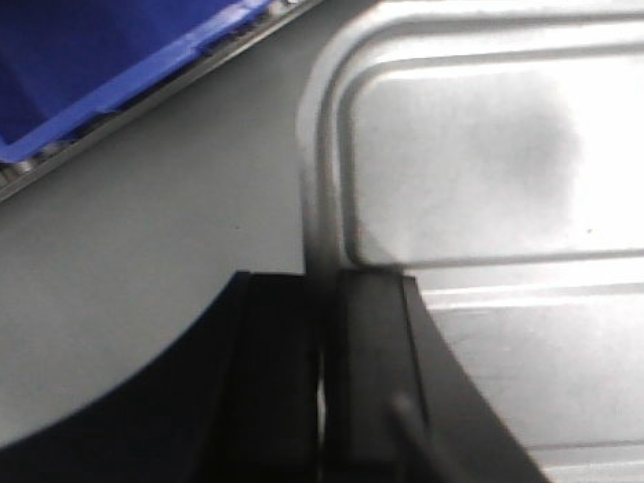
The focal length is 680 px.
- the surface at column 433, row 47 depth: 118 millimetres
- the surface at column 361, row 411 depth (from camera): 81 millimetres
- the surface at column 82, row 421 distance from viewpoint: 70 millimetres
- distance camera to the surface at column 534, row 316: 137 millimetres
